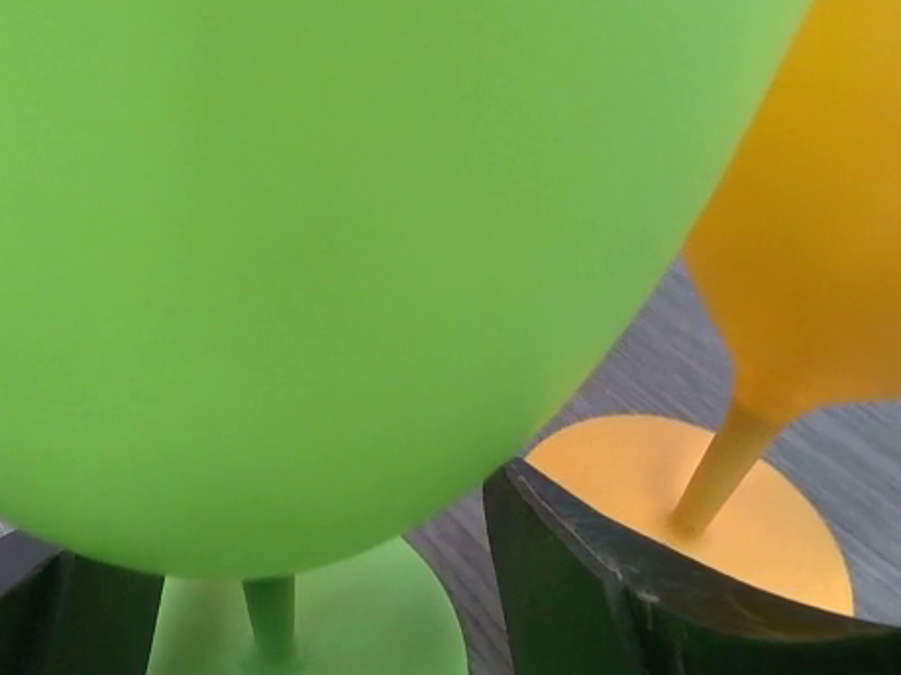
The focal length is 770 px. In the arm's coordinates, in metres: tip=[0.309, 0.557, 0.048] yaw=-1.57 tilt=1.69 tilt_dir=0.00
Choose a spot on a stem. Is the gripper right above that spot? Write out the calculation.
Stem: at (744, 438)
Spot straight below the gripper: (323, 548)
Gap right in the image ≈ 0.074 m
Gap up in the image ≈ -0.004 m
Image right, in the arm's axes = (cos(yaw), sin(yaw)) = (cos(-1.57), sin(-1.57)) = (0.001, -1.000)
Image up, in the arm's axes = (-sin(yaw), cos(yaw)) = (1.000, 0.001)
Move = gap right * image right + gap up * image up = 0.074 * (0.001, -1.000) + (-0.004) * (1.000, 0.001) = (-0.004, -0.074) m
New position = tip + move = (0.309, 0.557) + (-0.004, -0.074) = (0.305, 0.483) m
Distance to move = sqrt((-0.004)^2 + (-0.074)^2) = 0.074 m
Lined up (within 0.02 m)? 0.074 >= 0.02, so no
